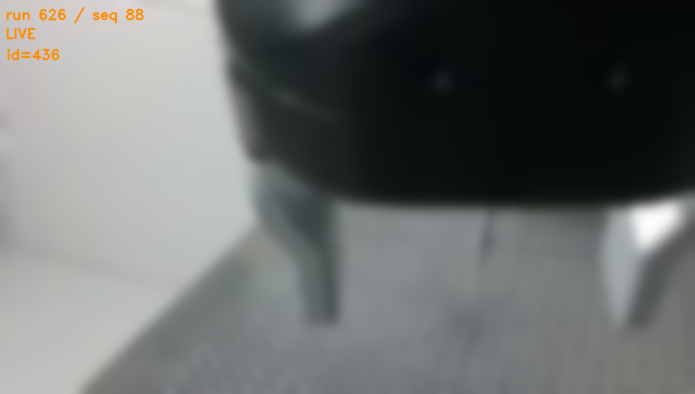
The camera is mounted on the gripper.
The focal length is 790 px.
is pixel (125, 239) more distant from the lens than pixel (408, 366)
yes
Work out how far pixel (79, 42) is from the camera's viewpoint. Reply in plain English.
I'd estimate 177 cm.
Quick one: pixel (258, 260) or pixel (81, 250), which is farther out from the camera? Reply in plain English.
Pixel (81, 250) lies farther out.
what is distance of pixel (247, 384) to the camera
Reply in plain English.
Close to 66 cm.
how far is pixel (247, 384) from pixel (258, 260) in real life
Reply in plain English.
My estimate is 20 cm.
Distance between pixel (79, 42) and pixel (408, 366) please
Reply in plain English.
Best guess: 133 cm.
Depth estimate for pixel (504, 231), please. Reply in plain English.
Estimated at 93 cm.
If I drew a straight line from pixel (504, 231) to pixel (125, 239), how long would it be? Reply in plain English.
~127 cm
